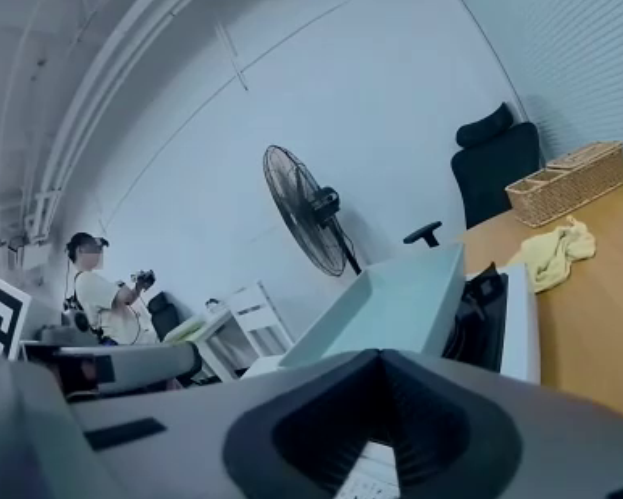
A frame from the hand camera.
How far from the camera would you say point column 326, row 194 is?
~4.0 ft
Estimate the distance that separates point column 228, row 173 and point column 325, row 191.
~2.6 ft
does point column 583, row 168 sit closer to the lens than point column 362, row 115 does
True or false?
true
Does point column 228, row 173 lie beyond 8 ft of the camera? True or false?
false
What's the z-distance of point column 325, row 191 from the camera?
~4.1 ft
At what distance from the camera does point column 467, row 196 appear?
~3.4 ft
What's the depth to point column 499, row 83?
~2.5 ft
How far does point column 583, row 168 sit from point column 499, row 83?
~2.8 ft
